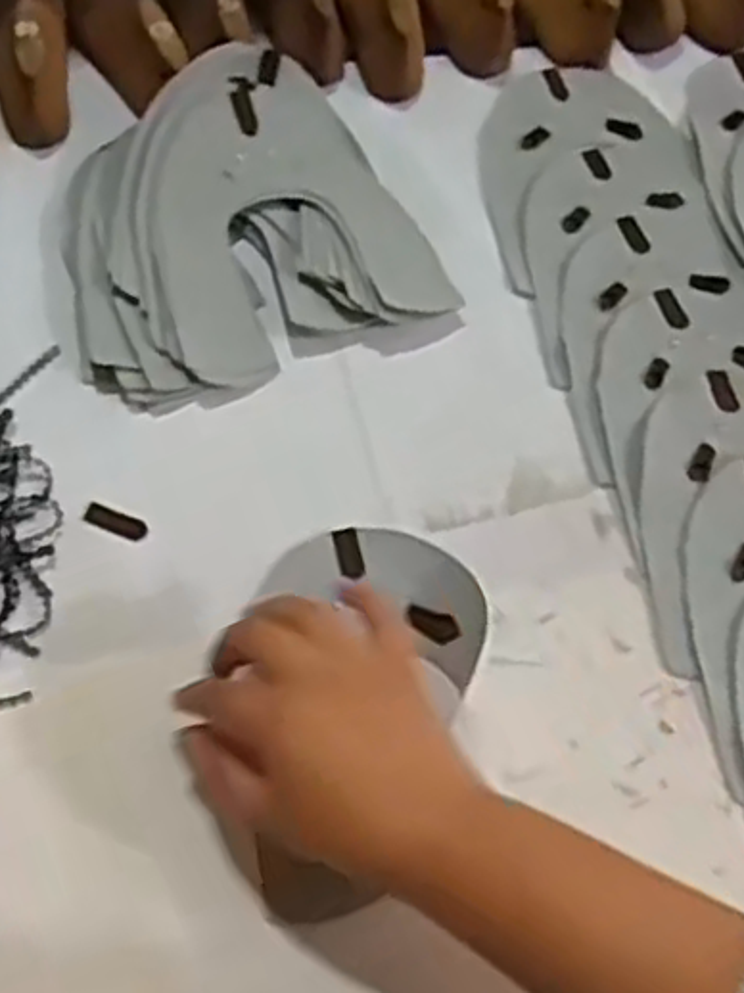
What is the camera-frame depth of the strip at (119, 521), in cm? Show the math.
Edge pixels: (84, 510), (147, 535)
Physical size across the line of sight ≈ 3.2 cm
Size in pixels = √((147 − 84)² + (535 − 510)²) = 68 px
Focal length ≈ 1150 px
Depth = focal length × physical size ÷ size in pixels = 1150 × 3.2 ÷ 68 = 54.1 cm
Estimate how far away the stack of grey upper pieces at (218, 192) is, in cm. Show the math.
Edge pixels: (83, 375), (429, 240)
Physical size across the line of sight ≈ 20.1 cm
Size in pixels = √((429 − 83)² + (375 − 240)²) = 371 px
Depth = focal length × physical size ÷ size in pixels = 1150 × 20.1 ÷ 371 = 62.3 cm
